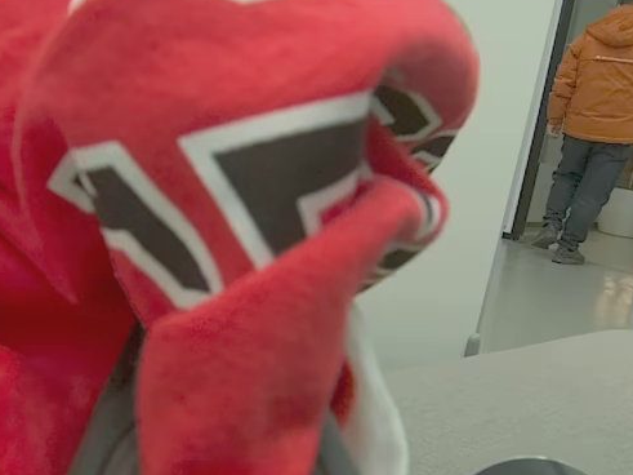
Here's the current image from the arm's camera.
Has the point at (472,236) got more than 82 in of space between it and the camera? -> No
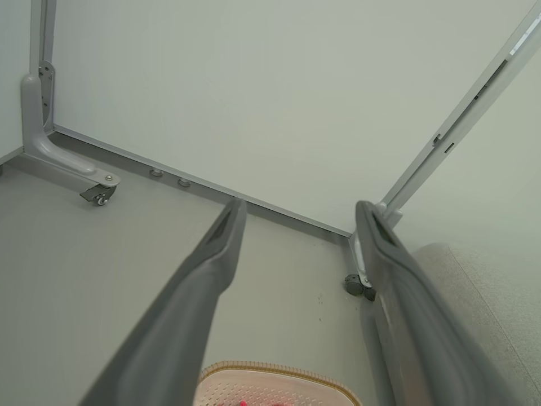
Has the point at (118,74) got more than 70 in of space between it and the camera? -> No
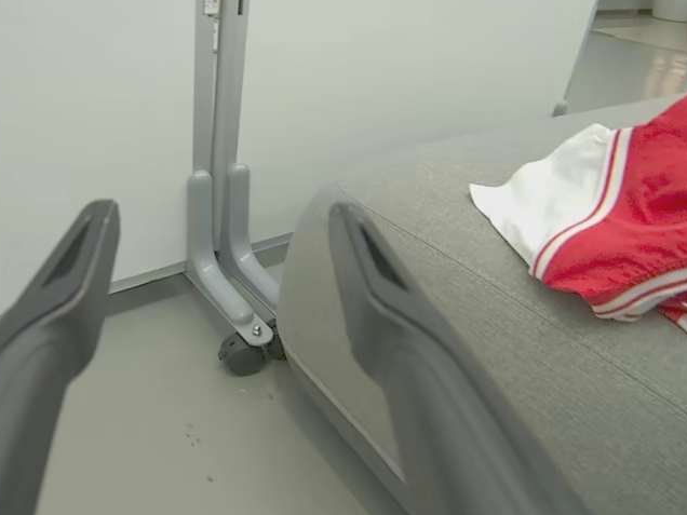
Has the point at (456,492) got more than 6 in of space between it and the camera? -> No
